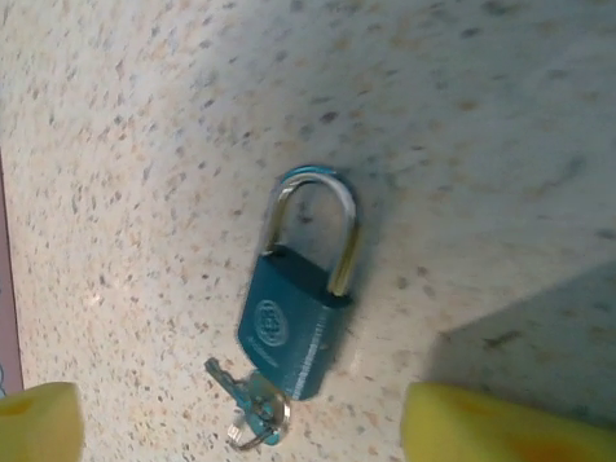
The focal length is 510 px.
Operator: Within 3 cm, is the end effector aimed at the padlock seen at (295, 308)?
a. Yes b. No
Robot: a
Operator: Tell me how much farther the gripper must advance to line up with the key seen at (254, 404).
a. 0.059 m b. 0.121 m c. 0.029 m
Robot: c
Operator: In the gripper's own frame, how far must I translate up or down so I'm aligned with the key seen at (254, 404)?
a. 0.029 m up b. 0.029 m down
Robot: b
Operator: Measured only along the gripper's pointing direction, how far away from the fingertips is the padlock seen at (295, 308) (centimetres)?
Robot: 1.5 cm.
